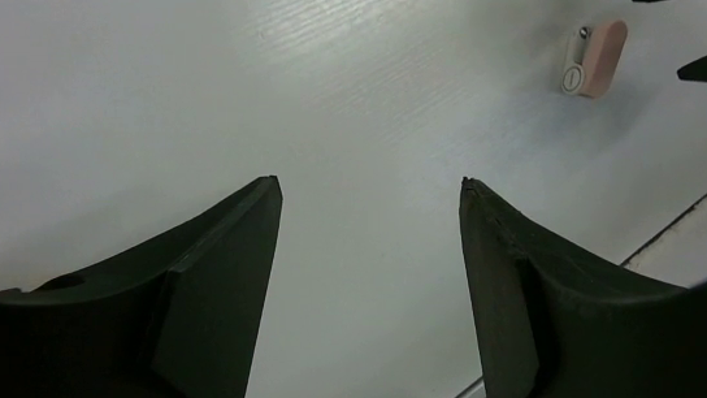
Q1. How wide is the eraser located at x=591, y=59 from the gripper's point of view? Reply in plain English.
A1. It's about 42 mm across.

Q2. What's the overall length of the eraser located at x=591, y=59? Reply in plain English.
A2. Maybe 61 mm.

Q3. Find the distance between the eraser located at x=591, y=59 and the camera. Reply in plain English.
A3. Somewhere near 408 mm.

